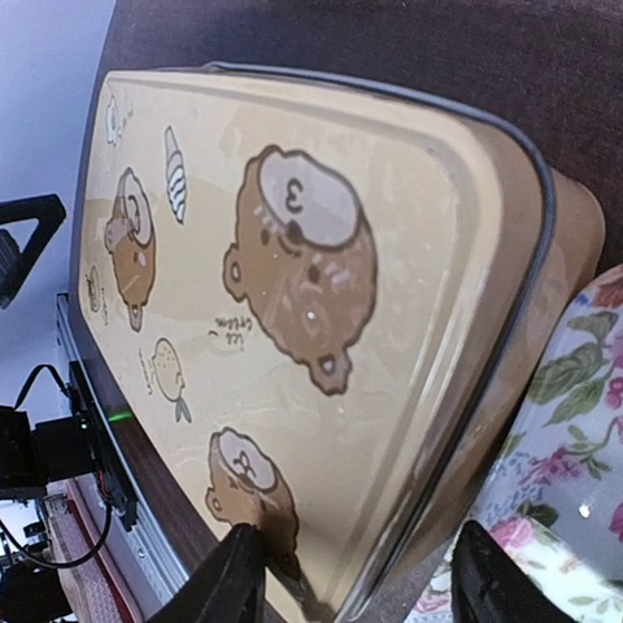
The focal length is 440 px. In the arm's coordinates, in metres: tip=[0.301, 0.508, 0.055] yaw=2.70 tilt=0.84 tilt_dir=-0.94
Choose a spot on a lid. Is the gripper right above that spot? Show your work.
Lid: pixel (297, 245)
Where the gripper would land: (356, 544)
Gap right in the image ≈ 0.010 m, after correcting for the viewing angle (in raw pixels, the point is left of the landing spot)
Gap up in the image ≈ 0.066 m
Image right, in the arm's axes = (cos(yaw), sin(yaw)) = (cos(2.70), sin(2.70)) = (-0.904, 0.427)
Image up, in the arm's axes = (-sin(yaw), cos(yaw)) = (-0.427, -0.904)
Move = gap right × image right + gap up × image up = 0.010 × (-0.904, 0.427) + 0.066 × (-0.427, -0.904) = (-0.037, -0.055) m
Target = tip + move = (0.301, 0.508) + (-0.037, -0.055) = (0.264, 0.453) m
Length of the move = √((-0.037)² + (-0.055)²) = 0.066 m
Lined up (within 0.02 m)? 0.066 ≥ 0.02, so no
